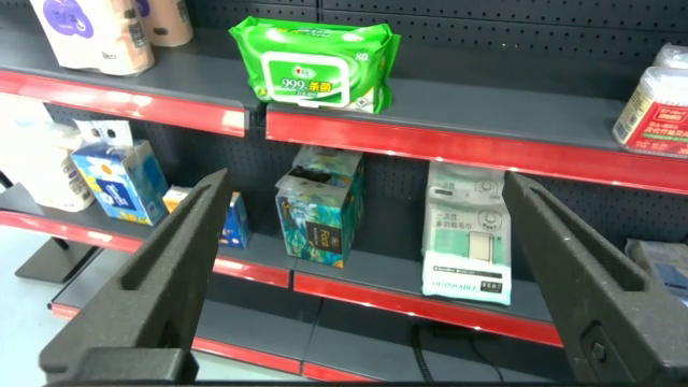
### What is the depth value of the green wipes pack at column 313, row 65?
42.8 centimetres.

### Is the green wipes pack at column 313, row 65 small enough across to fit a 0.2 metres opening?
Yes.

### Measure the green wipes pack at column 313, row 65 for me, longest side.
19.0 centimetres.

